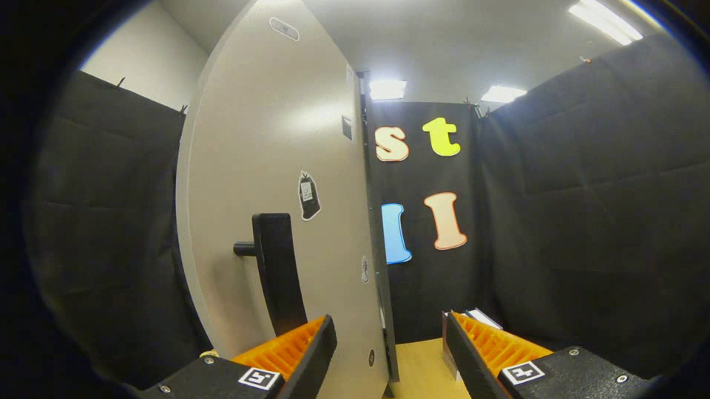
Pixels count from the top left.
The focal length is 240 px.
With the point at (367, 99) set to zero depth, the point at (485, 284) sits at 50.7cm.
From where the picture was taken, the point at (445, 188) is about 117.9cm away.
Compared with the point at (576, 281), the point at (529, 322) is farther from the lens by 15.5cm.
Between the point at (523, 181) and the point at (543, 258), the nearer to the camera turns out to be the point at (543, 258).
